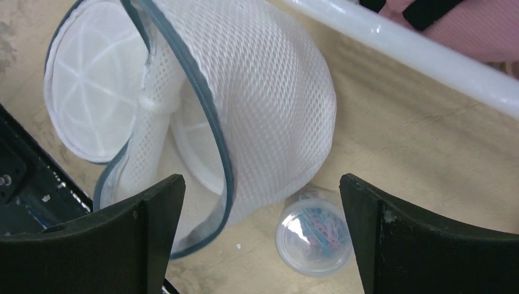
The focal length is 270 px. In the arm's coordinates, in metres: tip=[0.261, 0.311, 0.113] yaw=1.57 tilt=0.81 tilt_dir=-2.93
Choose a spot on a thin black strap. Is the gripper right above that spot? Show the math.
Thin black strap: pixel (424, 11)
Where the gripper would land: (261, 178)
Gap right in the image ≈ 0.095 m
Gap up in the image ≈ 0.101 m
Image right, in the arm's axes = (cos(yaw), sin(yaw)) = (cos(1.57), sin(1.57)) = (0.001, 1.000)
Image up, in the arm's axes = (-sin(yaw), cos(yaw)) = (-1.000, 0.001)
Move = gap right × image right + gap up × image up = 0.095 × (0.001, 1.000) + 0.101 × (-1.000, 0.001) = (-0.101, 0.095) m
Goal = tip + move = (0.261, 0.311) + (-0.101, 0.095) = (0.160, 0.406) m
Length of the move = √((-0.101)² + 0.095²) = 0.139 m
Lined up (within 0.02 m)? 0.139 ≥ 0.02, so no
